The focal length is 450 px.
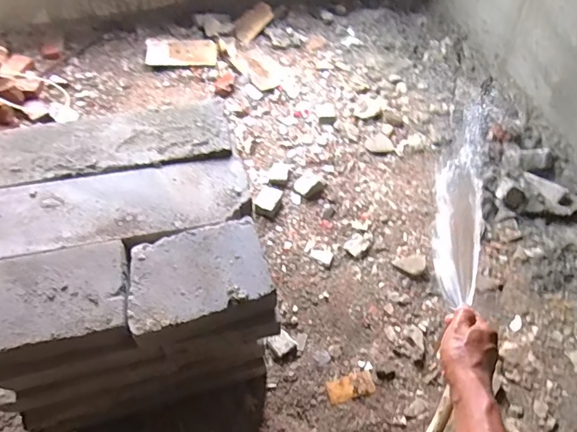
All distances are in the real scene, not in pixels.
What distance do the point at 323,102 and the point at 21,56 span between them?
141.6 cm

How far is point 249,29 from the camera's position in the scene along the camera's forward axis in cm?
233.7

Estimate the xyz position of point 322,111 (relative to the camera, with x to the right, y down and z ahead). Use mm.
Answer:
(148, -457, 1955)

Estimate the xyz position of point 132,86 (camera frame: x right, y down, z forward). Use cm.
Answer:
(-71.7, -59.7, 211.4)

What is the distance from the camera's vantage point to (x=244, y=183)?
108.9cm

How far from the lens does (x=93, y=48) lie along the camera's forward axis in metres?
2.25

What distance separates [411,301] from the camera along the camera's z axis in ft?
4.71

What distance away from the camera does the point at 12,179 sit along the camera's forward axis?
109.9 cm

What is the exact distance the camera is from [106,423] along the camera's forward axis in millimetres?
1227

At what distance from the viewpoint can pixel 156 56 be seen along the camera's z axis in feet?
7.21

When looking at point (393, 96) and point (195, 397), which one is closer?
point (195, 397)

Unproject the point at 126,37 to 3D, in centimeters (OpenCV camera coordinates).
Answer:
(-82.5, -91.4, 234.5)

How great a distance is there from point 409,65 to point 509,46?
43.9 cm

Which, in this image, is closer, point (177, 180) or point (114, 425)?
point (177, 180)

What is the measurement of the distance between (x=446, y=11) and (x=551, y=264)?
1.49 m

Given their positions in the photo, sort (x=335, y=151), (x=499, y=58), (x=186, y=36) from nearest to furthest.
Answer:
(x=335, y=151) → (x=499, y=58) → (x=186, y=36)

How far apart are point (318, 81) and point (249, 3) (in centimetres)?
75.5

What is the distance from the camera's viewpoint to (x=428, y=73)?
2092 mm

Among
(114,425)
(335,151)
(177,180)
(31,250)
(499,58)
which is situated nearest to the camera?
(31,250)

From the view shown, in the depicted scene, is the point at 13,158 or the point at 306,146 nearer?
the point at 13,158

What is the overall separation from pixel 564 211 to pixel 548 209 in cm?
5.2

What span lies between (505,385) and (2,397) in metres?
1.29

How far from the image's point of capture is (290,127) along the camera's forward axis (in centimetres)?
190.9
